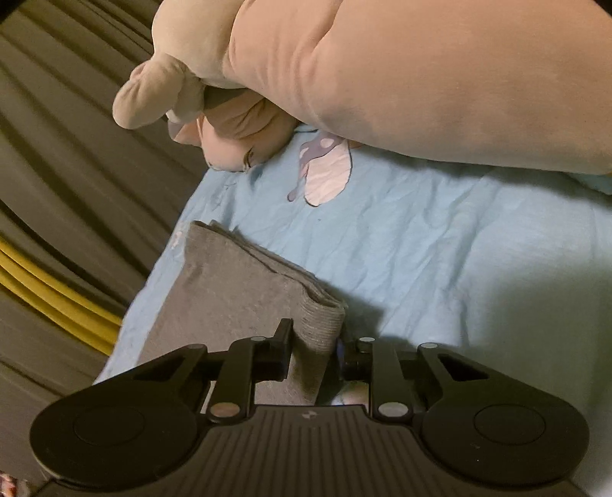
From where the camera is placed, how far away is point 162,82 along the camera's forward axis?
21.9 cm

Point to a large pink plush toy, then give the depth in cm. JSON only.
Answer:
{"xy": [421, 77], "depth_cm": 9.7}

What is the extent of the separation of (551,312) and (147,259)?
140.4 centimetres

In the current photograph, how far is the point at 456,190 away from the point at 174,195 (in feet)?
4.276

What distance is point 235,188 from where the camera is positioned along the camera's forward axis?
395 mm

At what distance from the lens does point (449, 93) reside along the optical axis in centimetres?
9.4

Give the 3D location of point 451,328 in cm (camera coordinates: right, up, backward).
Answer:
(6.6, -3.1, -12.1)

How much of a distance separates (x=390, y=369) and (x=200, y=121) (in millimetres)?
510

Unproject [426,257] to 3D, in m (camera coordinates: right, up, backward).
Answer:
(0.065, 0.003, -0.150)

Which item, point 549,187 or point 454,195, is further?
point 454,195

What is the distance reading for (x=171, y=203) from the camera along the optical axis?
3.963 ft

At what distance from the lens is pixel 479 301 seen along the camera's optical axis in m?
0.118

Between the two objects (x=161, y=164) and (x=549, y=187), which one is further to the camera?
(x=161, y=164)

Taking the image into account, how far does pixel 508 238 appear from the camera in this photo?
12.0cm

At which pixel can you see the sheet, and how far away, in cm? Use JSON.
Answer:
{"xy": [440, 237], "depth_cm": 15.0}

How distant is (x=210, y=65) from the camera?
21.2 centimetres

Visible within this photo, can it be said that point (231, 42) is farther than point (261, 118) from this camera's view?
No

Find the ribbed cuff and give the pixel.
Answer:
(319, 325)

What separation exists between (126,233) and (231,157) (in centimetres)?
102.9

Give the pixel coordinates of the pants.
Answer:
[245, 291]

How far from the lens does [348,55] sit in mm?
115
